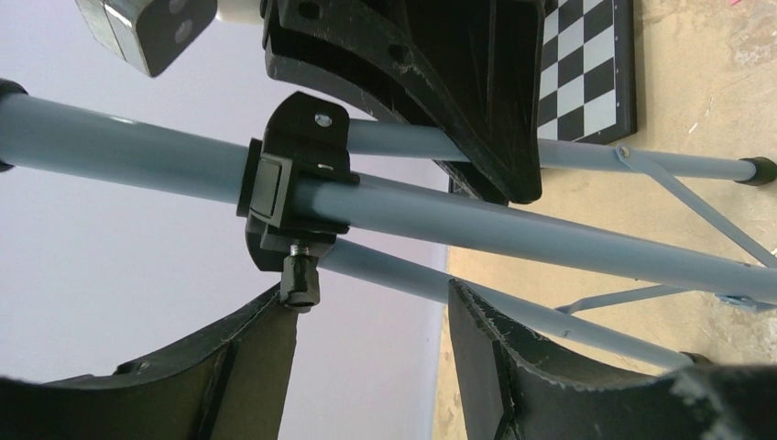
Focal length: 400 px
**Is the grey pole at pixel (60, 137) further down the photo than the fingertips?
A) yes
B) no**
B

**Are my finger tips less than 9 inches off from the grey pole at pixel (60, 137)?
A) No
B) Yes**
B

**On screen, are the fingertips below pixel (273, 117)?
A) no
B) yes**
B

